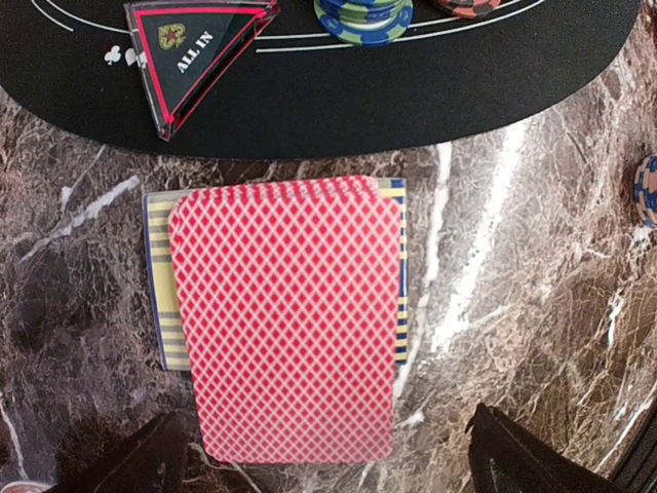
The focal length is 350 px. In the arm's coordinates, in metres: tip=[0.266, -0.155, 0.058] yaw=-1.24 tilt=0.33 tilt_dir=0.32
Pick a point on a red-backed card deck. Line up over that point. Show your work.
Red-backed card deck: at (285, 267)
Spot straight below the gripper: (327, 416)
Offset right in the image ≈ -0.011 m
Offset up in the image ≈ 0.048 m
Image right, in the arm's axes = (cos(yaw), sin(yaw)) = (cos(-1.24), sin(-1.24)) = (0.325, -0.946)
Image up, in the arm's axes = (-sin(yaw), cos(yaw)) = (0.946, 0.325)
Move = offset right × image right + offset up × image up = -0.011 × (0.325, -0.946) + 0.048 × (0.946, 0.325) = (0.042, 0.026) m
Goal = tip + move = (0.266, -0.155) + (0.042, 0.026) = (0.308, -0.129) m
Distance to move = √(0.042² + 0.026²) = 0.049 m
Lined up before the move (within 0.02 m)? 0.049 ≥ 0.02, so no
